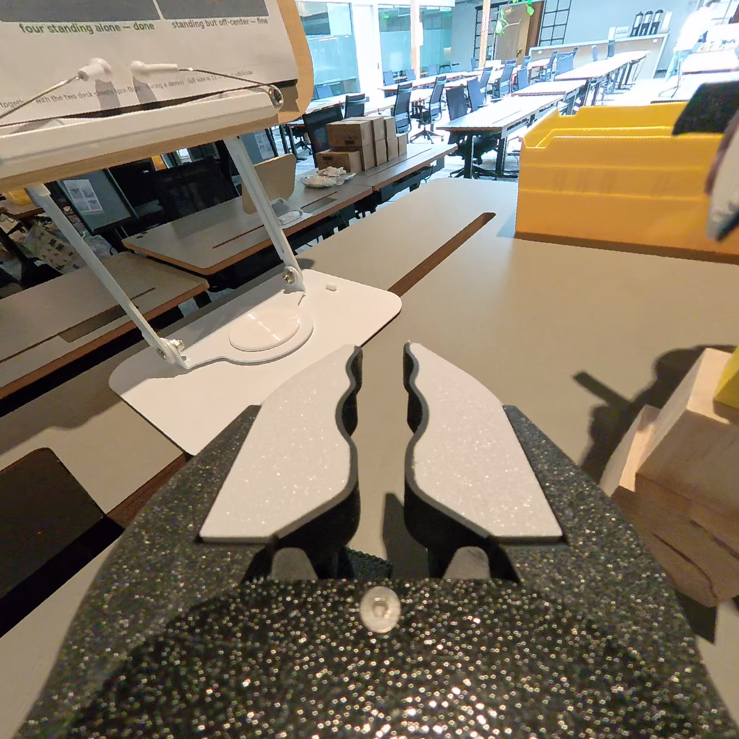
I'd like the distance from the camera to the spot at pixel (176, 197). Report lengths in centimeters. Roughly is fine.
203
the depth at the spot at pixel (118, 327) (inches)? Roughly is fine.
51
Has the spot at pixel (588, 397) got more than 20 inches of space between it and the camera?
nope
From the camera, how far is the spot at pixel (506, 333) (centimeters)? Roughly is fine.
28
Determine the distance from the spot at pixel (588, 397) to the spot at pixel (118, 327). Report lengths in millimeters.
1507
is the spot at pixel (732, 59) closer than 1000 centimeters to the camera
yep
